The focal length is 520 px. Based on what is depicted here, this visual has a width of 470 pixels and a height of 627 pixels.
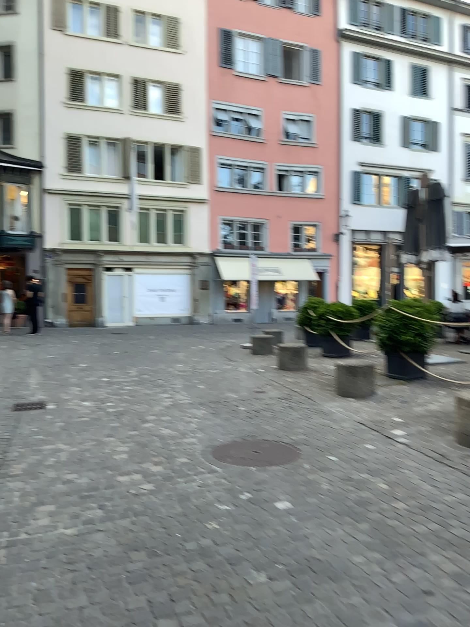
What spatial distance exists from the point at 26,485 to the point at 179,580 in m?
1.86

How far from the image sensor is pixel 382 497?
3406mm

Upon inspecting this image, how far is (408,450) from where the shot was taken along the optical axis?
4.47 m

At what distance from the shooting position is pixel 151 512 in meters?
3.19

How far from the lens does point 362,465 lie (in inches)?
160

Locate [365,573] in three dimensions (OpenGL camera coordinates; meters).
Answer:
(0.61, -1.24, -2.44)

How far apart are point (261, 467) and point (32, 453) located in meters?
2.05

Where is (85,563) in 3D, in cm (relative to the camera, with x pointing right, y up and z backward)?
(-74, -128, -261)

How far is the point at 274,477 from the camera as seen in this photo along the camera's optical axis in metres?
3.78

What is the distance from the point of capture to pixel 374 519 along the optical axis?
305 cm

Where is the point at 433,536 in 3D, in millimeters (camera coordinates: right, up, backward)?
(1069, -1231, -2807)

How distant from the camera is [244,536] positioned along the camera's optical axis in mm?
2824

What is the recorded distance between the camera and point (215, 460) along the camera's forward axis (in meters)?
4.09

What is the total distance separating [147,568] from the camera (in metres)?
2.55
